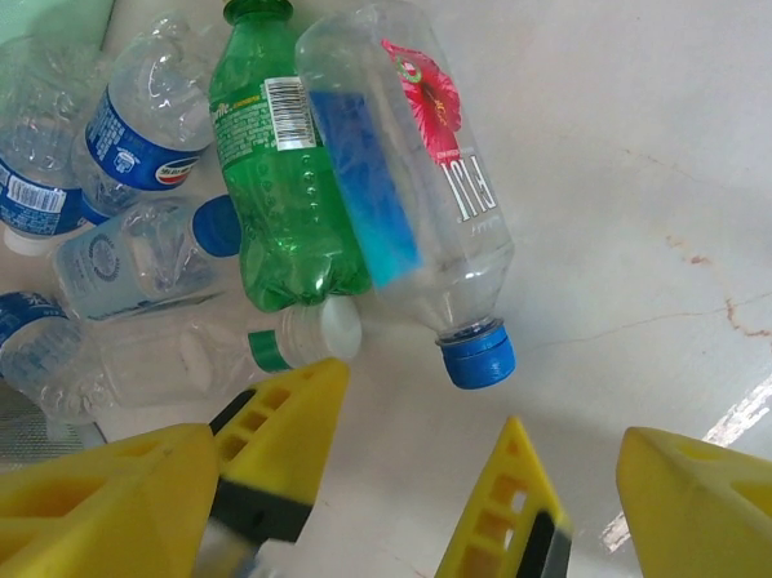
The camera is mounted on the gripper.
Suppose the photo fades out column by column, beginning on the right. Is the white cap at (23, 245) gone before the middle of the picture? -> No
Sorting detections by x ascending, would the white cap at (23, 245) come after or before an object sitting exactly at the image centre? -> Before
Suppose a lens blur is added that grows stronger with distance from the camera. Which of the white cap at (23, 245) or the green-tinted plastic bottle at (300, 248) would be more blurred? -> The white cap
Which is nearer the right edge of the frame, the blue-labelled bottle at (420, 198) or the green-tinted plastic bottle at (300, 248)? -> The blue-labelled bottle
